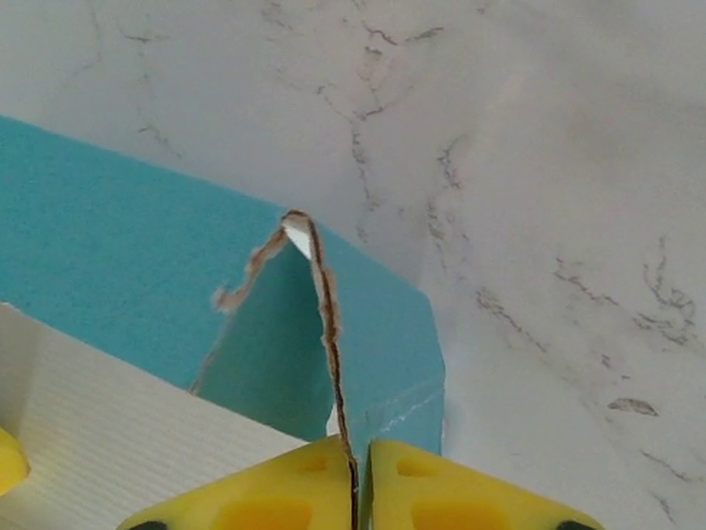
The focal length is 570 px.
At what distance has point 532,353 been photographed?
196mm

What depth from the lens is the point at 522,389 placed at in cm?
19.7

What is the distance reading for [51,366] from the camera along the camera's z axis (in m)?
0.252

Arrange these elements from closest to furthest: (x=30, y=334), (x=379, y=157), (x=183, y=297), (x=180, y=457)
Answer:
(x=183, y=297) → (x=379, y=157) → (x=180, y=457) → (x=30, y=334)

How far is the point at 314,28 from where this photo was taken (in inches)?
8.61

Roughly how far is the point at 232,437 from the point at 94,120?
5.85 inches

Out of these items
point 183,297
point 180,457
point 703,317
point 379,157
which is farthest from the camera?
point 180,457

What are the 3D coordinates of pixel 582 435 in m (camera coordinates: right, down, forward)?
(0.078, 0.058, 0.192)

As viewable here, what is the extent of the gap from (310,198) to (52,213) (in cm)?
13.7

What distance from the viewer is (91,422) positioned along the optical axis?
0.246 m

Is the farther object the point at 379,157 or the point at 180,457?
the point at 180,457

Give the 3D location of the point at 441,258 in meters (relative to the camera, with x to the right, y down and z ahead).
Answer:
(0.032, -0.002, 0.205)

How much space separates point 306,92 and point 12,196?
0.484ft

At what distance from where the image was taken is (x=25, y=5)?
0.258 meters

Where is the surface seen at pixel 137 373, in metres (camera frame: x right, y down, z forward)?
(-0.090, 0.045, 0.239)

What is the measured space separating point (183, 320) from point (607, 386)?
0.161 metres

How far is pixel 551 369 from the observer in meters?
0.195

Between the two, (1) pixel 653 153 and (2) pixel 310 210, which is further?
(2) pixel 310 210

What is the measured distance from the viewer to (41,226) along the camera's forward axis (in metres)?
0.085

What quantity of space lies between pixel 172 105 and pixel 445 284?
0.445 ft

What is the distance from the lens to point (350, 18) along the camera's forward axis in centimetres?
21.5

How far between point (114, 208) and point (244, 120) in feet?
0.494
